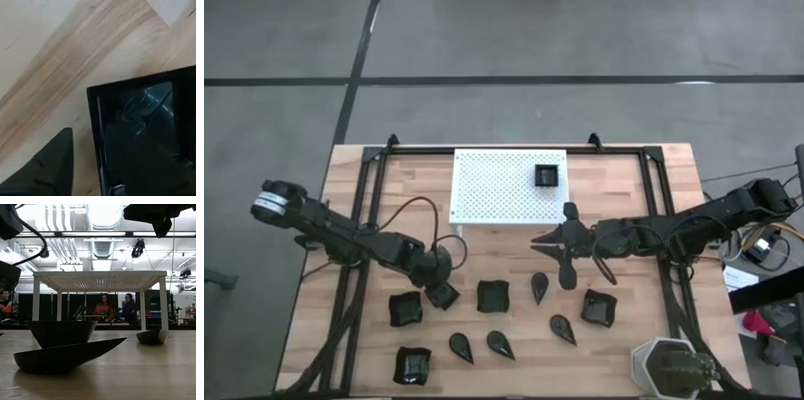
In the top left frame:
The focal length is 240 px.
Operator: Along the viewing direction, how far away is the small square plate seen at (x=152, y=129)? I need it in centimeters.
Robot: Approx. 12.1 centimeters.
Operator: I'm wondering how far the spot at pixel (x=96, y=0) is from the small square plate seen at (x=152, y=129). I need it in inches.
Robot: Approx. 2.6 inches.
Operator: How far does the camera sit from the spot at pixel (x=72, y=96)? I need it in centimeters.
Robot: Approx. 11.1 centimeters.
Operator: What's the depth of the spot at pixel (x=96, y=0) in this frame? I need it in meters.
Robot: Approx. 0.105 meters.
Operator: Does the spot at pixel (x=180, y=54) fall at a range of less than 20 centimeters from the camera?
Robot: Yes.
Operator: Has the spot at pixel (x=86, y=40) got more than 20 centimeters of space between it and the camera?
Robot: No.
